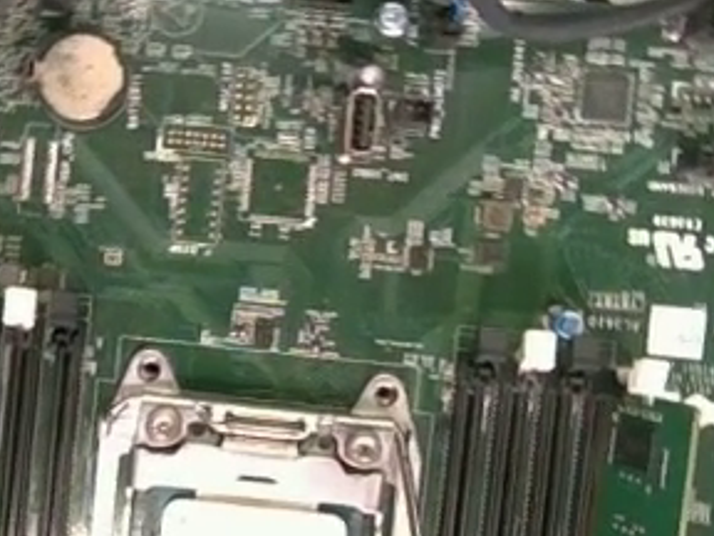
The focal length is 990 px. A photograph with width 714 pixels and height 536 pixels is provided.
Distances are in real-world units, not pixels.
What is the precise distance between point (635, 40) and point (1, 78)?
0.492ft

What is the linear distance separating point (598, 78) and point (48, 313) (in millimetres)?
139

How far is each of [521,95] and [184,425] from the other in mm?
111

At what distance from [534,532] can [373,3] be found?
12.9 centimetres

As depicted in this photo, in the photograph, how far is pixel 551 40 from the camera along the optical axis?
23.3 centimetres

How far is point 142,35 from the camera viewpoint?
230 millimetres

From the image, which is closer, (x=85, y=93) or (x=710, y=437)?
(x=85, y=93)

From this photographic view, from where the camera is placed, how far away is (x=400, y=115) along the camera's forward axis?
0.24 metres

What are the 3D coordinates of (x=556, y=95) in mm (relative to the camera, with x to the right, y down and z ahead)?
(46, -40, 243)

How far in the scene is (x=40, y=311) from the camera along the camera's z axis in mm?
215

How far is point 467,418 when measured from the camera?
0.24 m

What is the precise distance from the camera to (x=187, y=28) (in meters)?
0.23

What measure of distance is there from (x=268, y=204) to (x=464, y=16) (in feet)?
0.21

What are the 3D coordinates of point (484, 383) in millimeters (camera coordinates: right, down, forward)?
(28, 26, 232)

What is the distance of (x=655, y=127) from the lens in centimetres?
24.7

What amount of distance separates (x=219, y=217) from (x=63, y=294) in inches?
1.69

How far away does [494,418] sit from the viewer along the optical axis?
0.24 m

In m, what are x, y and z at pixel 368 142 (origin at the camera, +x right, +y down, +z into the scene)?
(0.002, -0.028, 0.224)

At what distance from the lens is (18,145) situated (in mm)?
225

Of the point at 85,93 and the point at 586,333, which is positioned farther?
the point at 586,333
